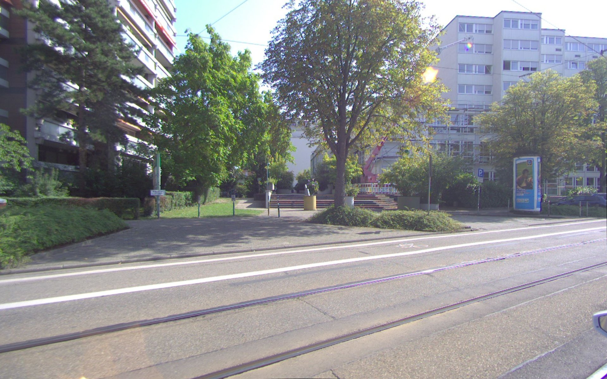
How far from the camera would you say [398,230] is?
37.5 ft

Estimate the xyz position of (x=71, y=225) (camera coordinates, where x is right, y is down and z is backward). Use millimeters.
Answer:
(-6268, 870, -8328)

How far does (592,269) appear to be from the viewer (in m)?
5.87

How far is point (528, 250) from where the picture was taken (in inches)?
303

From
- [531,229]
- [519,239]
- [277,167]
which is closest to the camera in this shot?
[519,239]

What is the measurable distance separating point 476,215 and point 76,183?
23.9m

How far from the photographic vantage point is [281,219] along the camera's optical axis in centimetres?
1325

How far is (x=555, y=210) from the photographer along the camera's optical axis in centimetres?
2242

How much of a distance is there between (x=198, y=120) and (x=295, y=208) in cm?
820

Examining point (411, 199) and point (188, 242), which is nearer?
point (188, 242)

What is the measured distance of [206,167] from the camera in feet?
76.7

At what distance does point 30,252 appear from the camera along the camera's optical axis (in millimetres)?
6620

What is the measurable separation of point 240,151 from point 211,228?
41.6 feet

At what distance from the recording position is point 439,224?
12.7 metres

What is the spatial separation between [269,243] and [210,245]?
157 cm

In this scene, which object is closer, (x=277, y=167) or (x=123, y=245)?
(x=123, y=245)

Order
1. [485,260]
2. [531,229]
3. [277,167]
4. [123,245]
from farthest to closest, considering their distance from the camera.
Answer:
1. [277,167]
2. [531,229]
3. [123,245]
4. [485,260]

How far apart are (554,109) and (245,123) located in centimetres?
2207

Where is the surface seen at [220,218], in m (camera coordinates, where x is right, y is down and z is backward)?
(-3.71, 1.11, -13.57)

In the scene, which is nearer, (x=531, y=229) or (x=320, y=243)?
(x=320, y=243)

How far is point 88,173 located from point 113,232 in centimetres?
1061

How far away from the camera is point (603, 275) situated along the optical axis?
17.9 ft

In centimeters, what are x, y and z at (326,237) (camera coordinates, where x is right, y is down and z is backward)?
(67, 138, -987)
